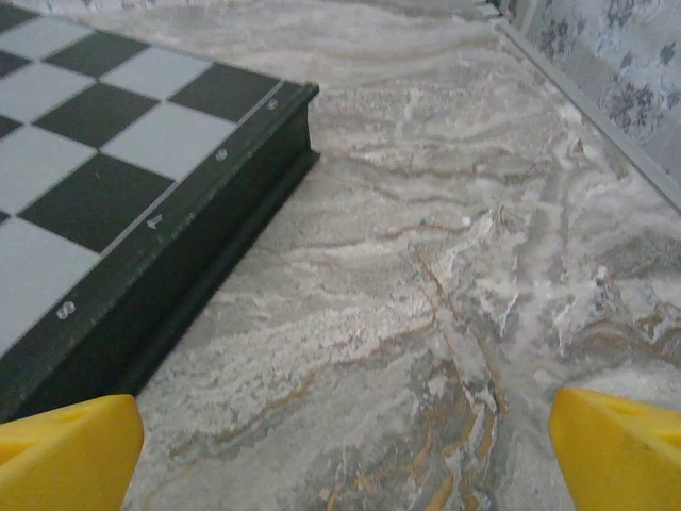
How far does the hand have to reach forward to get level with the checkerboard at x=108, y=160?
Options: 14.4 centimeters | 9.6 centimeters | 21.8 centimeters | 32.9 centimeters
9.6 centimeters
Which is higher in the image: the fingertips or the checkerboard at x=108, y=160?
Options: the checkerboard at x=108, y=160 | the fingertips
the checkerboard at x=108, y=160
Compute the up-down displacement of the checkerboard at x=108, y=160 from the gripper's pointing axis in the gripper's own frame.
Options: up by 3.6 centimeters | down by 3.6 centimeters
up by 3.6 centimeters
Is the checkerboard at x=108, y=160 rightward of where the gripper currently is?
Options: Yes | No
No
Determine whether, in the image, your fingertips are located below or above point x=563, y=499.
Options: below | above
above
